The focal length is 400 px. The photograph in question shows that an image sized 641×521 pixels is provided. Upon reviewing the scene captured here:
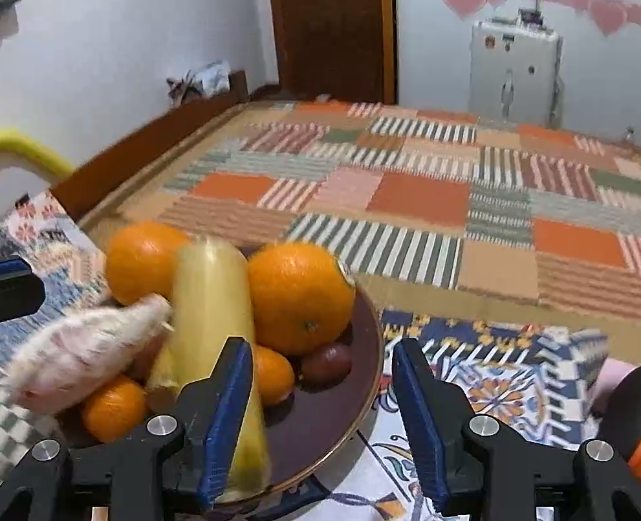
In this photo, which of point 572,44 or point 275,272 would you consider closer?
point 275,272

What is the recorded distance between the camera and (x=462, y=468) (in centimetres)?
6.9

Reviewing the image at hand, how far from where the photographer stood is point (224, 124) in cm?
116.2

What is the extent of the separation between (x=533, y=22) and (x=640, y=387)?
1588 millimetres

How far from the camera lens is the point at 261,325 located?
19.6 centimetres

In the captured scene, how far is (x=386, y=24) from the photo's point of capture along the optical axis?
1678 mm

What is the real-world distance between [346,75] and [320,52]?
243 mm

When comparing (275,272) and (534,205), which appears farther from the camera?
(534,205)

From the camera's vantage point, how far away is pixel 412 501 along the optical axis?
0.159m

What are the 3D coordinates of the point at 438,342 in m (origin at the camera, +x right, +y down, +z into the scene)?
(0.073, 0.051, 0.236)

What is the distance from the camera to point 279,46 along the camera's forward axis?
2520mm

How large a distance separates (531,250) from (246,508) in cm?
58.5

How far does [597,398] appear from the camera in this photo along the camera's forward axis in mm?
329

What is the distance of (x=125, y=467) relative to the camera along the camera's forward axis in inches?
2.45

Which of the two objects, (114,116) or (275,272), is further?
(114,116)

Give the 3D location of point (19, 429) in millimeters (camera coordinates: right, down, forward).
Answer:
(-195, 111, 188)

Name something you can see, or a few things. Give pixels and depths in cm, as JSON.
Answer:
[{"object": "patterned cloth", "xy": [492, 374], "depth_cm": 21.1}, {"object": "dark brown plate", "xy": [363, 342], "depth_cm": 21.3}, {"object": "bed", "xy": [427, 199], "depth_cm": 72.9}]

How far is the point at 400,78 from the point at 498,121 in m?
0.960
